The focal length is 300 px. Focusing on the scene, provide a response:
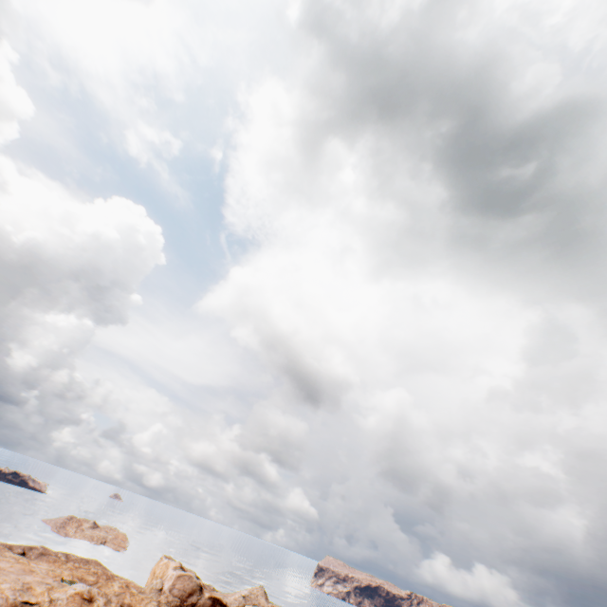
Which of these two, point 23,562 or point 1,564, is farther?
point 23,562

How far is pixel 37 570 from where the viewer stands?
36.7m

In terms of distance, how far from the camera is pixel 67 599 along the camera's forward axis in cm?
3120

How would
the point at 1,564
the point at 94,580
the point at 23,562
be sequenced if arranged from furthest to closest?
1. the point at 94,580
2. the point at 23,562
3. the point at 1,564

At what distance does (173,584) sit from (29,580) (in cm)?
3032

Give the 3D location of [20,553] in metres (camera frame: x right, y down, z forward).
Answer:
(-42.30, 37.34, 45.34)

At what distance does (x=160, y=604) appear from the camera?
38.5 meters

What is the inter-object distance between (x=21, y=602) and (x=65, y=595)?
14.0 feet

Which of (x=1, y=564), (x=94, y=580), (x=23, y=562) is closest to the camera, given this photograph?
(x=1, y=564)

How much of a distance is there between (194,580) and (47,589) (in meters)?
32.4

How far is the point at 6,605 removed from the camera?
2723 cm

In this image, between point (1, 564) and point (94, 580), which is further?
point (94, 580)

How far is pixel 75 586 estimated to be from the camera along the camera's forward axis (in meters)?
33.0

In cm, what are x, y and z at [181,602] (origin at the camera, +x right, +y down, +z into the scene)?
(-2118, 5201, 5275)

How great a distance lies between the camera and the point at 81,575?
49.1 meters

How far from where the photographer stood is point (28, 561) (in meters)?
38.6

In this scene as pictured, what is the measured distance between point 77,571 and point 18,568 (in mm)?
20949

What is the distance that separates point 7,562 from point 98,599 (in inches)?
468

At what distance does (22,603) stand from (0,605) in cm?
241

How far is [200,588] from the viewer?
183 ft

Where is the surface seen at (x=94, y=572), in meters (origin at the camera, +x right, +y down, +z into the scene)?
(-36.26, 46.62, 52.62)

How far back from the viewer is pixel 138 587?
55.6 metres
